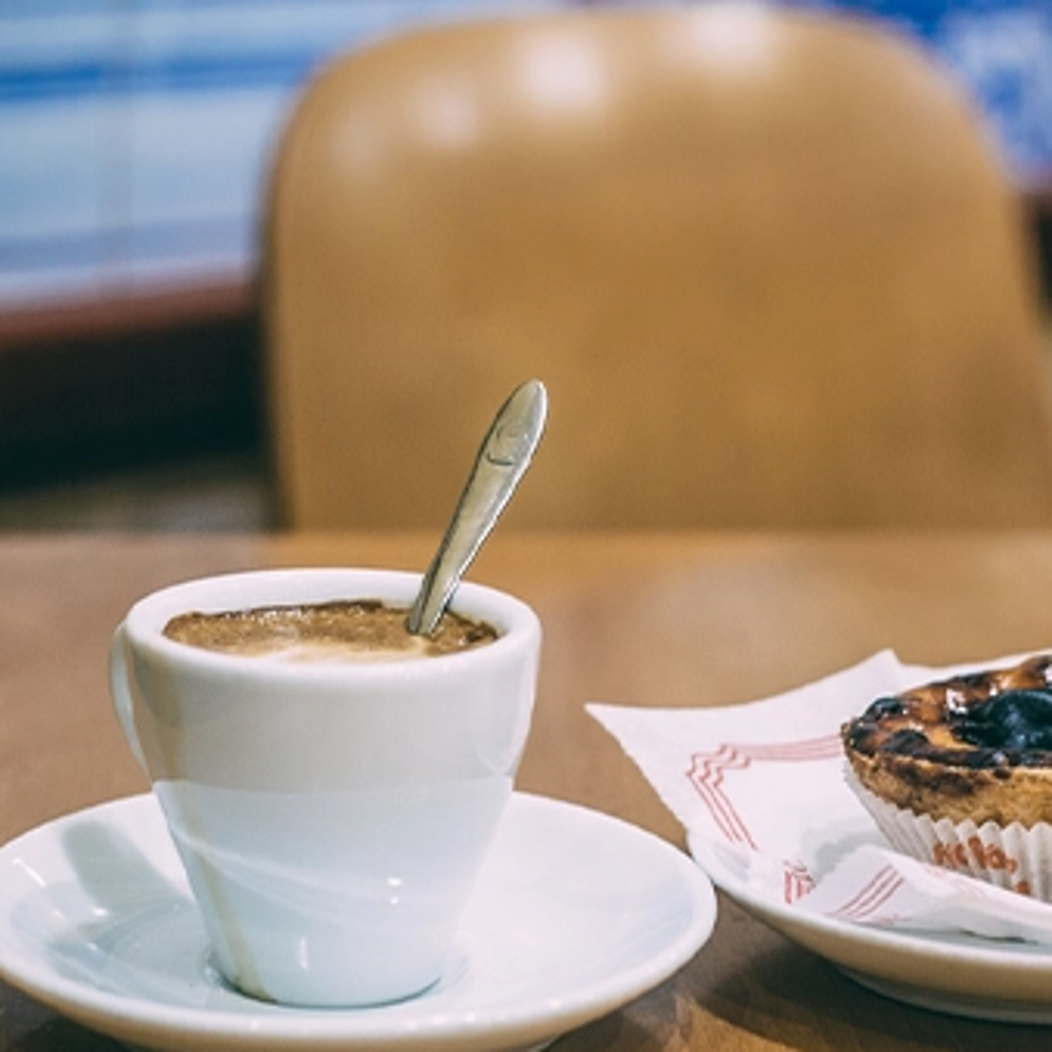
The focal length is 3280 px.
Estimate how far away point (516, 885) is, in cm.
55.6
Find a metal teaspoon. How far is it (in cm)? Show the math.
Pixel: (482, 501)
Edge pixels: (417, 631), (538, 380)
Apparent span = sqrt((538 - 417)^2 + (631 - 380)^2) = 279 px
Physical span ≈ 4.5 cm
Depth = focal length * physical span / apparent span = 3280 * 4.5 / 279 = 52.9 cm
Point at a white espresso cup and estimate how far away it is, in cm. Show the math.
Pixel: (327, 783)
Edge pixels: (256, 572), (401, 997)
Apparent span = sqrt((401 - 256)^2 + (997 - 572)^2) = 449 px
Physical span ≈ 6.8 cm
Depth = focal length * physical span / apparent span = 3280 * 6.8 / 449 = 49.7 cm
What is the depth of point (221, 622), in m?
0.515
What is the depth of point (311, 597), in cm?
52.4
